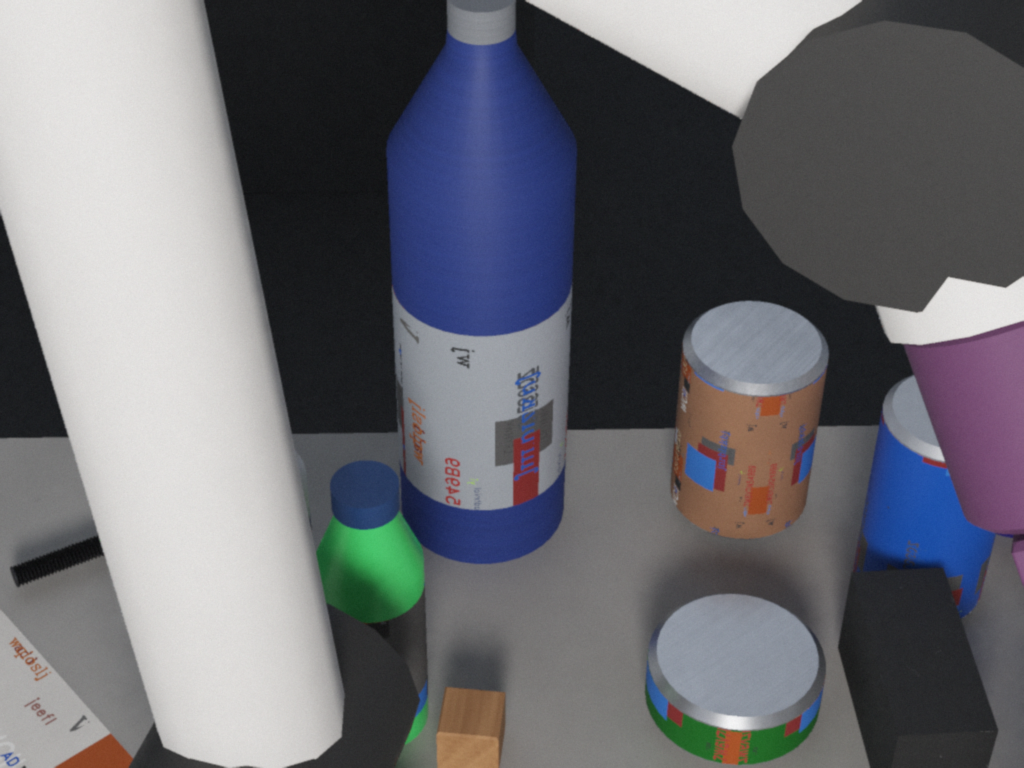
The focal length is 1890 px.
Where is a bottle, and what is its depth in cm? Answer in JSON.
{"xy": [482, 294], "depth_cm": 87.5}
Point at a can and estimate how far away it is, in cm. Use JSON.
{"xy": [747, 419], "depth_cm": 94.7}
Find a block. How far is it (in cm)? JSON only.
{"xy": [471, 728], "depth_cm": 87.5}
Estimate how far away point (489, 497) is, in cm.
96.1
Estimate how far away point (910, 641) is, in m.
0.88
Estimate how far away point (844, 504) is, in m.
1.03
